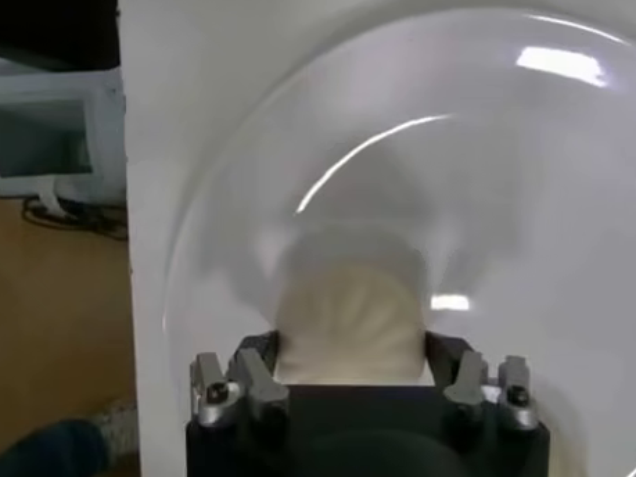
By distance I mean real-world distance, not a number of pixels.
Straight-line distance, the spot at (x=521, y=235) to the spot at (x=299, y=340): 0.13 m.
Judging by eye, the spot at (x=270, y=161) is 0.23 m from the camera.
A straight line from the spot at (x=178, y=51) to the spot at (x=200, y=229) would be 0.10 m long.
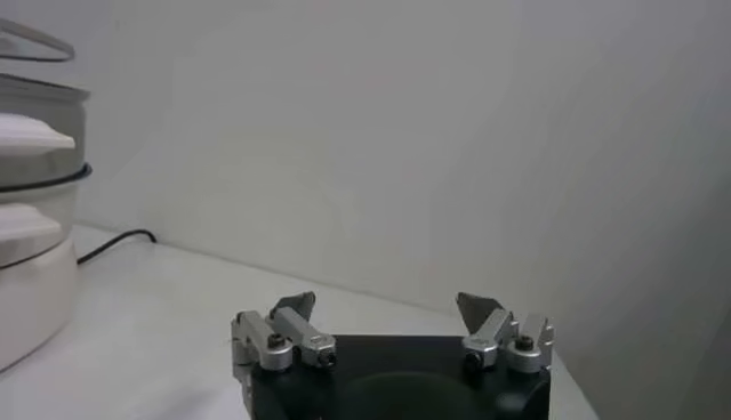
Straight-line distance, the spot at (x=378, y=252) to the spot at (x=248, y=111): 0.28 m.
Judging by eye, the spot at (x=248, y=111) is 0.55 m from the camera.
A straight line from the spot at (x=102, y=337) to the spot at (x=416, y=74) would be 0.46 m long.
